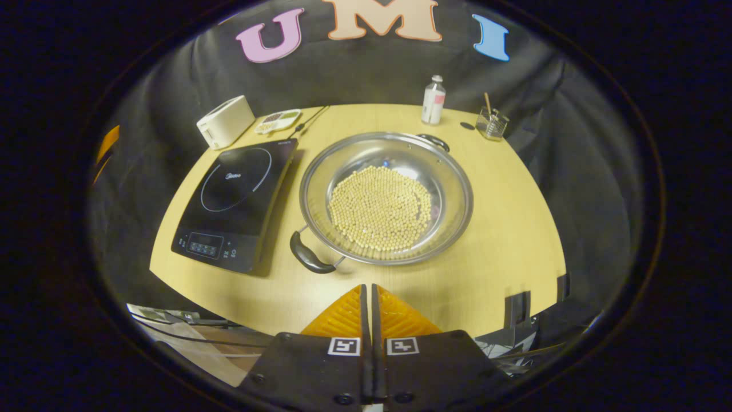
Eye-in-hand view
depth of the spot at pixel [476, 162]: 401 mm
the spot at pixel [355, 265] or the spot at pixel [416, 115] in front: The spot at pixel [355, 265]
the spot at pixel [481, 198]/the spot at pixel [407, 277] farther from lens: The spot at pixel [481, 198]
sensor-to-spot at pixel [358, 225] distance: 310 mm
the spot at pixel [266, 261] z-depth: 282 mm
